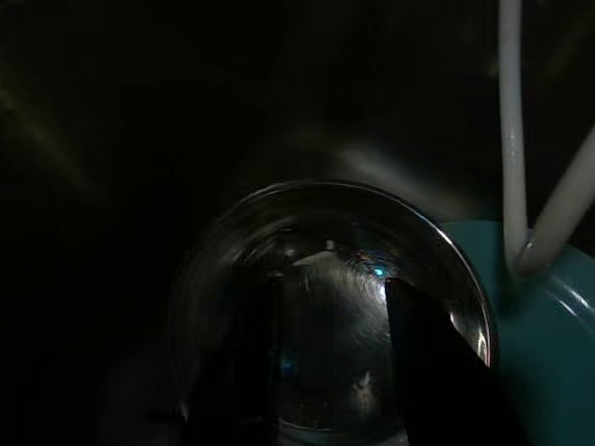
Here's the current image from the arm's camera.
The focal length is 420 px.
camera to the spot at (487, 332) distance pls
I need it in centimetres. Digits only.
15.6
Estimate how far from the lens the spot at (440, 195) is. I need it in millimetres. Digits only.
320
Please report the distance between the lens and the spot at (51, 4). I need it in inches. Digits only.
5.4
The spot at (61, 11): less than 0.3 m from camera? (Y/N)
Y
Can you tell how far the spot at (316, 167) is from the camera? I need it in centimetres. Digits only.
32.0
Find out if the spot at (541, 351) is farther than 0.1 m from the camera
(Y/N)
Y
